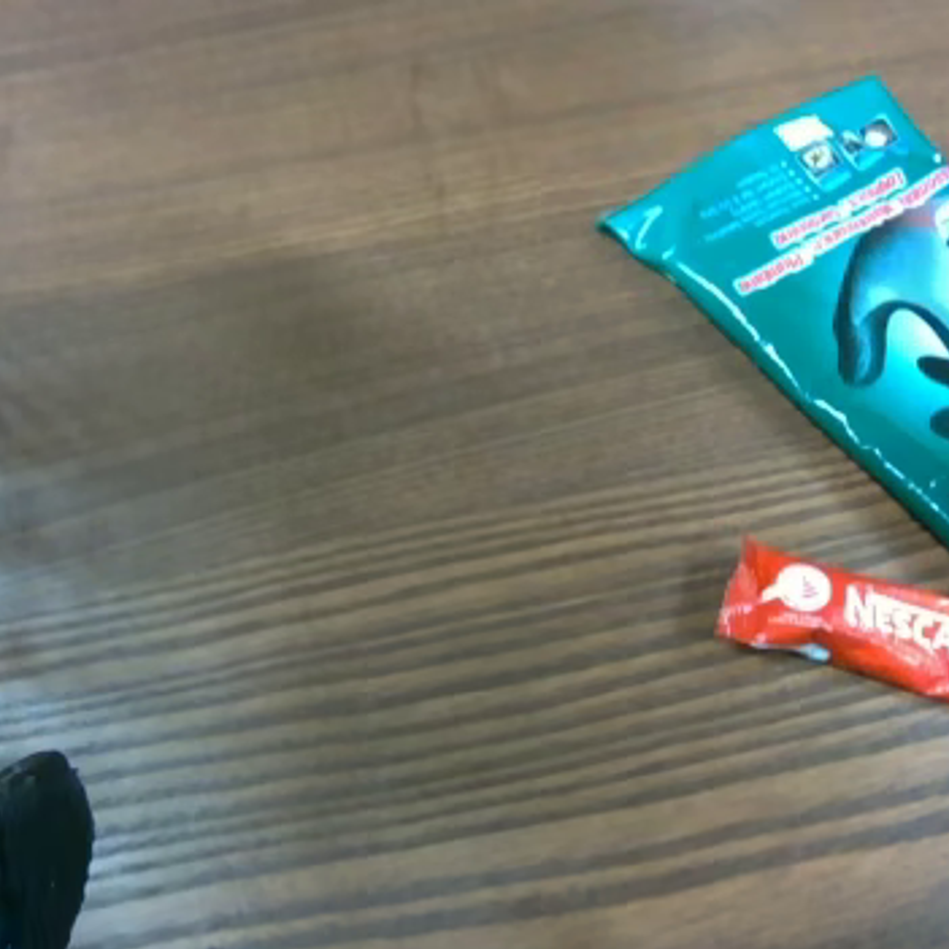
1. is the red sachet on the gripper's right side
yes
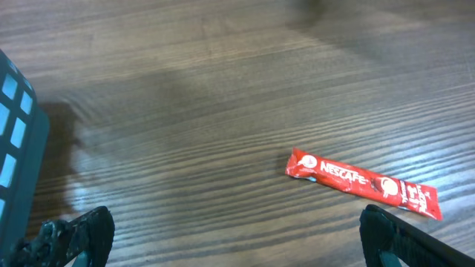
2. is the red sachet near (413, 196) on the gripper's right side
yes
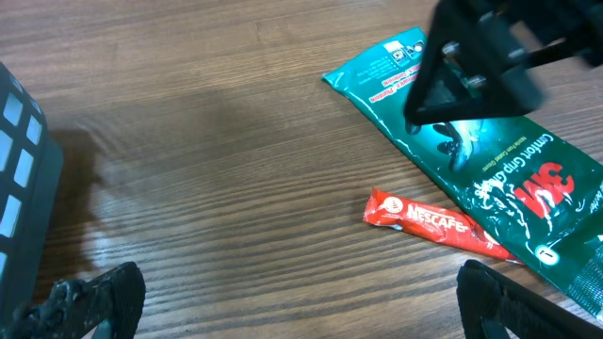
3. is the green packet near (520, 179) on the gripper's right side
yes
